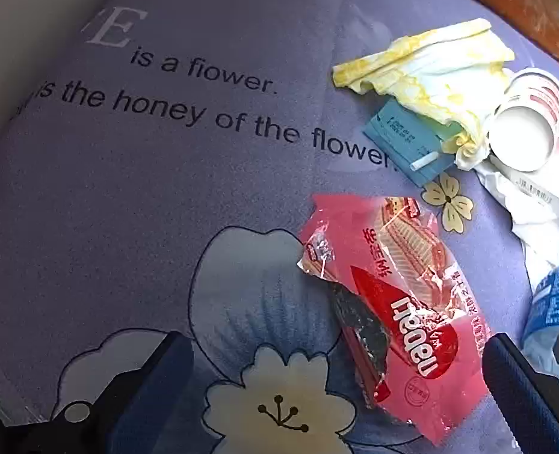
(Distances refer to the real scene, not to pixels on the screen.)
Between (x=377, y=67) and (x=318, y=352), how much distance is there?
0.166 metres

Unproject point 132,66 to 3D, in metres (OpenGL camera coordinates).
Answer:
(-0.084, 0.088, -0.181)

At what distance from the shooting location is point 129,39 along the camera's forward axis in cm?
18.7

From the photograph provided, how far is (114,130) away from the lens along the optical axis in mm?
165

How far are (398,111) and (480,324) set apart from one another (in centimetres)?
11.3

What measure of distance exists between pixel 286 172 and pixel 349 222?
4.8cm

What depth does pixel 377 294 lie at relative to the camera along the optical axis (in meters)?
0.142

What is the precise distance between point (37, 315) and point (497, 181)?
0.262 meters

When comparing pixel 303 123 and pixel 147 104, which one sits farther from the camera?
pixel 303 123

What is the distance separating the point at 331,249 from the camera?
14.5 centimetres

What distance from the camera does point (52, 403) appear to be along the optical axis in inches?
4.49

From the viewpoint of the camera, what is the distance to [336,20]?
24.2cm

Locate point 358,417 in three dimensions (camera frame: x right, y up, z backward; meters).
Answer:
(0.032, -0.083, -0.143)

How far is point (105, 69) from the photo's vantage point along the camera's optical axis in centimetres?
17.6

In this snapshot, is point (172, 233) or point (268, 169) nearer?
point (172, 233)

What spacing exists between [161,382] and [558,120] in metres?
0.248

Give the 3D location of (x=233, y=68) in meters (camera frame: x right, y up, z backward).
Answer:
(-0.029, 0.091, -0.199)

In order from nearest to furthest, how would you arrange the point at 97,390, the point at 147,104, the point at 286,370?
the point at 97,390
the point at 286,370
the point at 147,104

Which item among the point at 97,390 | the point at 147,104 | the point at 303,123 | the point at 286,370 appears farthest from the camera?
the point at 303,123

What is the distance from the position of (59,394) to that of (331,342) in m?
0.119

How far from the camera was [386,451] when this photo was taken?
0.138 meters

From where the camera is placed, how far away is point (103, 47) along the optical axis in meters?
0.181

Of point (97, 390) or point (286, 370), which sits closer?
point (97, 390)
